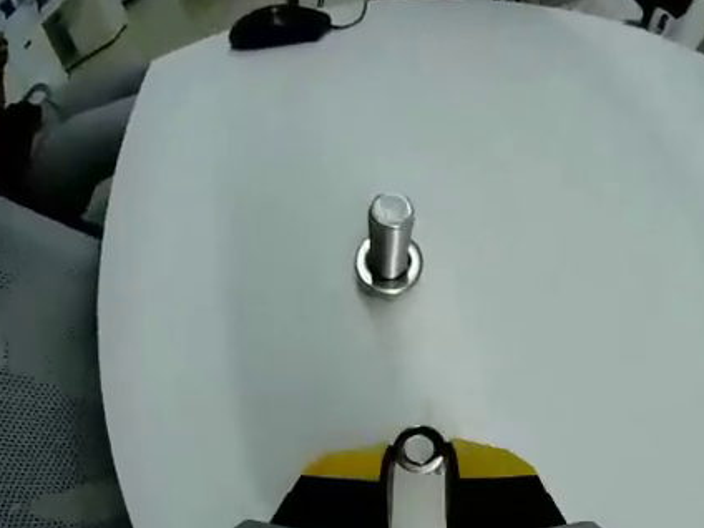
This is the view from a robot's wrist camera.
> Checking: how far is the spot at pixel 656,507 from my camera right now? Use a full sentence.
Seen from the camera, the spot at pixel 656,507 lies at a depth of 11.7 centimeters.
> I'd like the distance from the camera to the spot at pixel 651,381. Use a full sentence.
The spot at pixel 651,381 has a depth from the camera of 15.5 centimeters.
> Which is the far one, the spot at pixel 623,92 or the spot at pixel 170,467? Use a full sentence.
Seen from the camera, of the spot at pixel 623,92 and the spot at pixel 170,467 the further one is the spot at pixel 623,92.
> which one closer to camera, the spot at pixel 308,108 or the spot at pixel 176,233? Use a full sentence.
Of the spot at pixel 308,108 and the spot at pixel 176,233, the lower depth value goes to the spot at pixel 176,233.
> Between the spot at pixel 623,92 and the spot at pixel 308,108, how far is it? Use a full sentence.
The straight-line distance between the spot at pixel 308,108 and the spot at pixel 623,92 is 34.3 centimeters.
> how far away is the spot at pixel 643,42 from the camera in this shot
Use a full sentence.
By my estimate, the spot at pixel 643,42 is 34.7 centimeters from the camera.
